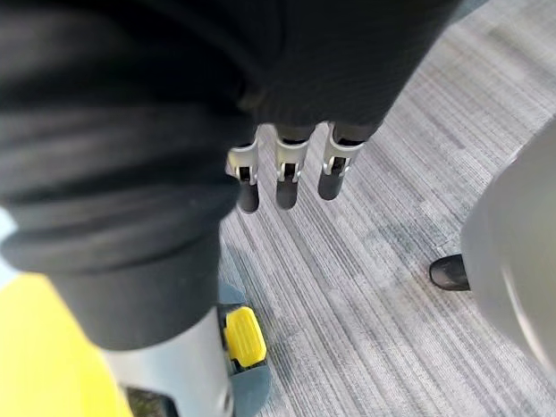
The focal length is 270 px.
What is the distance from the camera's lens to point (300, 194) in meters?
0.68

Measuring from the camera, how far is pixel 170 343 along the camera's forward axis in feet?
0.20

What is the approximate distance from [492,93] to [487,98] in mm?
14

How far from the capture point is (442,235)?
0.53m

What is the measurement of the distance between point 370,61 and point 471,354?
58.6cm

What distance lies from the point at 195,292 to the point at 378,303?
558mm

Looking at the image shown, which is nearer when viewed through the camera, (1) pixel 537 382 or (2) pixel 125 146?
(2) pixel 125 146

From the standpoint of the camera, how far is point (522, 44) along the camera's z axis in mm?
558

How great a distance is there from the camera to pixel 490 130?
1.780ft

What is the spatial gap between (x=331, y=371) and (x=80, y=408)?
0.45 metres

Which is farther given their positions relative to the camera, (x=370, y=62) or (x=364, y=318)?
(x=364, y=318)

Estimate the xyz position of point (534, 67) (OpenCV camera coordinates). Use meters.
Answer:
(0.501, -0.277, 0.538)

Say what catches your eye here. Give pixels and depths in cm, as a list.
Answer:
- pedal [242,337]: 58.6 cm

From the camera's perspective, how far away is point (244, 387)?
513 mm

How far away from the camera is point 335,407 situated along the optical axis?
527mm

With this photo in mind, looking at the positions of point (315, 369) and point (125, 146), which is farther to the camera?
point (315, 369)

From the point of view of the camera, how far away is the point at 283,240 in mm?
669

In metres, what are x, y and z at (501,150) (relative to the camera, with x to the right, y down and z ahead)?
(0.425, -0.110, 0.526)
